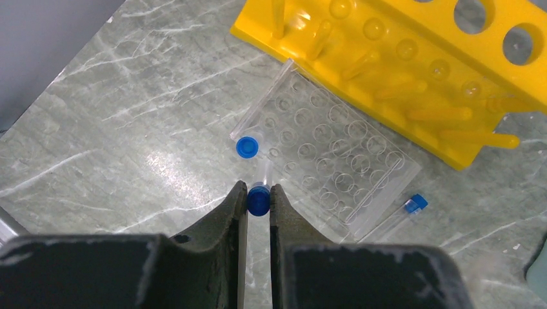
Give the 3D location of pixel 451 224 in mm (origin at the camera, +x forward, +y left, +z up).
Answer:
(255, -166, -63)

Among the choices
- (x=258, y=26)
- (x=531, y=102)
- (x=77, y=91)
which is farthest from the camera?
(x=77, y=91)

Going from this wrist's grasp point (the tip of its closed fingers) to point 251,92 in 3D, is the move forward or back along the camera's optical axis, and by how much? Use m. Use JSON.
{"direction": "forward", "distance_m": 0.094}

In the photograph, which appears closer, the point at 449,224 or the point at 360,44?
the point at 360,44

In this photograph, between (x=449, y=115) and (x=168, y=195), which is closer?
(x=449, y=115)

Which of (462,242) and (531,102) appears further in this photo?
(462,242)

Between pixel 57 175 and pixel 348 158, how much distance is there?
0.266m

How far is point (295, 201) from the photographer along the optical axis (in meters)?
0.254

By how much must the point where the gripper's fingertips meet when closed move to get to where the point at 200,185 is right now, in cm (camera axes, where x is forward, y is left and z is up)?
(10.4, 5.9, -0.9)

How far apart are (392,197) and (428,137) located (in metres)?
0.062

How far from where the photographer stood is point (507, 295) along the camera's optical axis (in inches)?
10.33

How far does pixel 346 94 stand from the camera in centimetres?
22.9

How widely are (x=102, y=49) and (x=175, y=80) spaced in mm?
70

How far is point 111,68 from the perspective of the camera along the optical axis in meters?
0.242

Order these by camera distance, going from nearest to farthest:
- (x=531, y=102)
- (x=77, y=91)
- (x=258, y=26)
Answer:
(x=531, y=102)
(x=258, y=26)
(x=77, y=91)

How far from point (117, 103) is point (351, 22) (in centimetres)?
21.1

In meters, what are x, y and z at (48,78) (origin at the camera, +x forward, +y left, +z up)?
(0.244, 0.200, 0.069)

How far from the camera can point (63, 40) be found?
0.240m

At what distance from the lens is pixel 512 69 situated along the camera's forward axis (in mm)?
150

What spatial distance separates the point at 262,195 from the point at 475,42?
14.1 centimetres

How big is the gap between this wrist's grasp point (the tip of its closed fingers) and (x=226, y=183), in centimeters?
11.0

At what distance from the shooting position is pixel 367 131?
246 mm

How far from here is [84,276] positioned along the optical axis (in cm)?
3.2

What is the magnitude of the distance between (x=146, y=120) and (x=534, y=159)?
349 millimetres

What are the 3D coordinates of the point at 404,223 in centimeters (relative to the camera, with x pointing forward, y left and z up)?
(25.5, -12.2, -6.2)

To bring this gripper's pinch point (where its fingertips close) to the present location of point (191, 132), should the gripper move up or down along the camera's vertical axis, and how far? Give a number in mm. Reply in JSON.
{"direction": "up", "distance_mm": 39}

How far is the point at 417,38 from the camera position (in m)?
0.222
